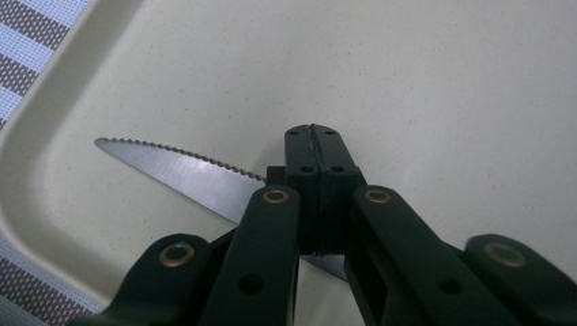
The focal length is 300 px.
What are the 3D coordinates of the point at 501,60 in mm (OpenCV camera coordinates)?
(84, -41, 116)

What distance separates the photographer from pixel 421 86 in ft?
0.379

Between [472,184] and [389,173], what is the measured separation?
3.1 centimetres

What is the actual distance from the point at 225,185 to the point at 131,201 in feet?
0.123

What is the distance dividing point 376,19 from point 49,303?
0.167m

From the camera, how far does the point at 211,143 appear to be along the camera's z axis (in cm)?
11.4

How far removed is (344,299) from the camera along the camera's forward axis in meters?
0.105

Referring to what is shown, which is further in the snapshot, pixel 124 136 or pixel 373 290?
pixel 124 136

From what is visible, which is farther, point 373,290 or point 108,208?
point 108,208

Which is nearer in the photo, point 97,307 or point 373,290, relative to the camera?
point 373,290

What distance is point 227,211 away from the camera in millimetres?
101

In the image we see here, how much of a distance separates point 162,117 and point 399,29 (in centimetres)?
10.1

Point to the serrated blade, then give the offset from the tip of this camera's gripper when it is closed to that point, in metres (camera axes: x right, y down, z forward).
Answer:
(177, 166), offset (-0.052, -0.001, 0.001)

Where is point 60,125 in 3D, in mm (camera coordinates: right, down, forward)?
(-89, -15, 114)

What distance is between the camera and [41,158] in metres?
0.112

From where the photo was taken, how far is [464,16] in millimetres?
119

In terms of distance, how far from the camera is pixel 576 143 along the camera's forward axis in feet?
0.365

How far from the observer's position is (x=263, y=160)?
113 mm
